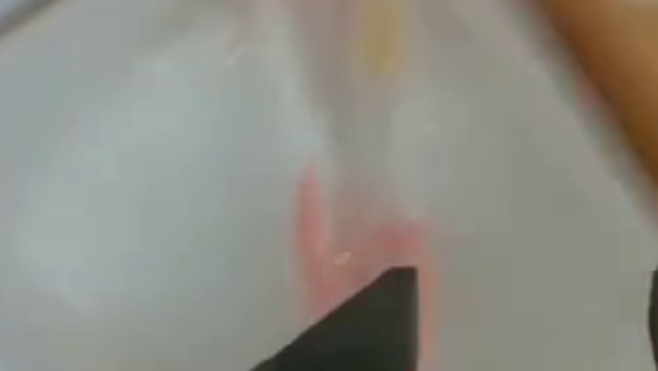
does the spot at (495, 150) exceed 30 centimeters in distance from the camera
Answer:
No
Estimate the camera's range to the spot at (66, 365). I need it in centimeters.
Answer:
Around 20.9 centimeters.
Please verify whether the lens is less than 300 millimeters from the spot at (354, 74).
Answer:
Yes
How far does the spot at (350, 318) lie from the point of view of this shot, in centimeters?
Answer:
Depth: 8.6 centimeters.
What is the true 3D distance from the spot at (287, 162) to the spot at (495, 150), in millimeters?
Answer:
Around 60 millimeters, point to point.
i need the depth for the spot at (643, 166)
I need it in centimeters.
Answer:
It's roughly 21.3 centimeters from the lens.
